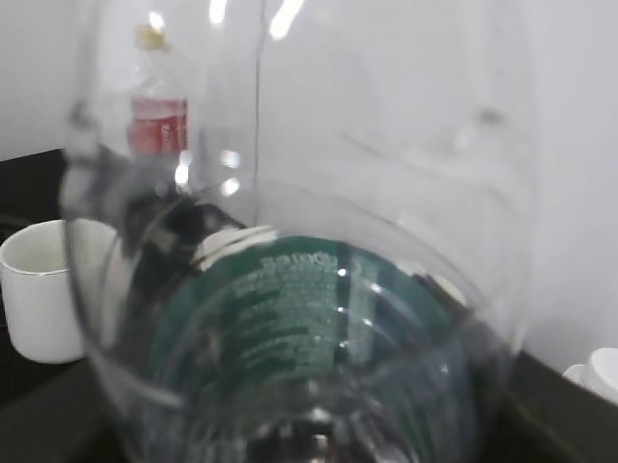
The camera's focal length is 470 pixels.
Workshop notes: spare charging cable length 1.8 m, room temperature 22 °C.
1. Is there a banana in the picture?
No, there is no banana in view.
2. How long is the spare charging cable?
The spare charging cable is 1.8 m long.
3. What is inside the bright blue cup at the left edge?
The cup there is white, not blue.
4. The spot at (460, 388) is how far from the white cup near (39, 300)? Report lengths in metres. Reply in plain English.
Measured point to point, the white cup near (39, 300) and the spot at (460, 388) are 0.356 m apart.
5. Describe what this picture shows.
A large clear, glass-like object fills the foreground, with a dark green object with pale lettering seen through it and a few other items on a dark surface against a pale wall.
